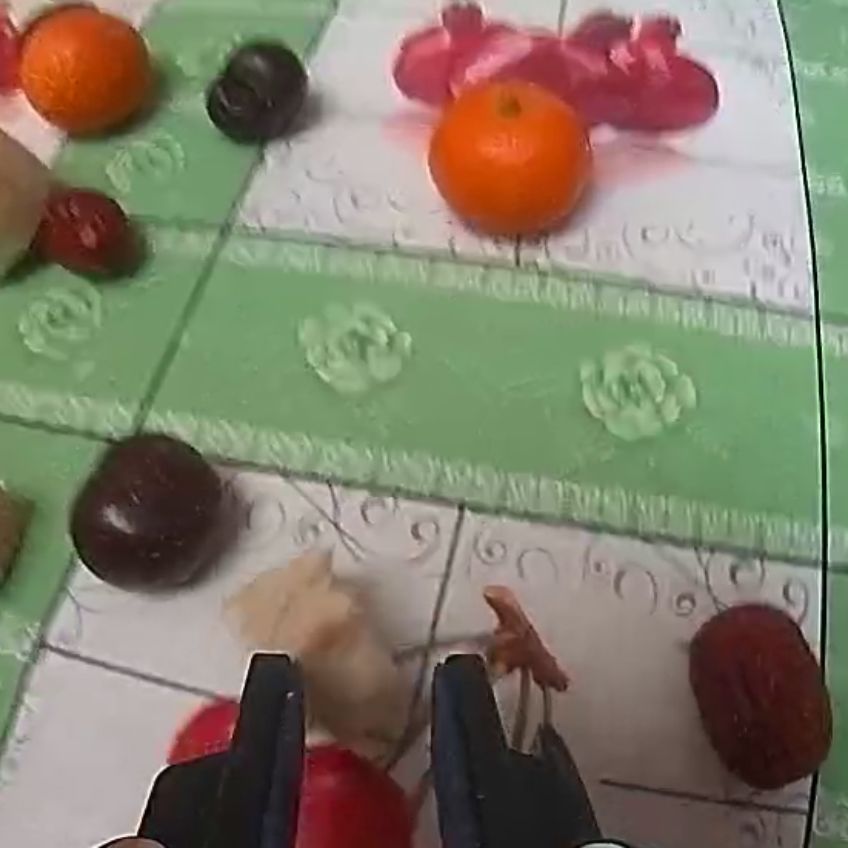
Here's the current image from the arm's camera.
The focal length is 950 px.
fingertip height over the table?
0.022 metres
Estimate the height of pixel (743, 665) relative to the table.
0.017 metres
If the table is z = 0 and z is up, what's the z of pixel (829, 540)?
0.000 metres
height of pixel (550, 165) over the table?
0.020 metres
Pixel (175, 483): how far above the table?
0.018 metres
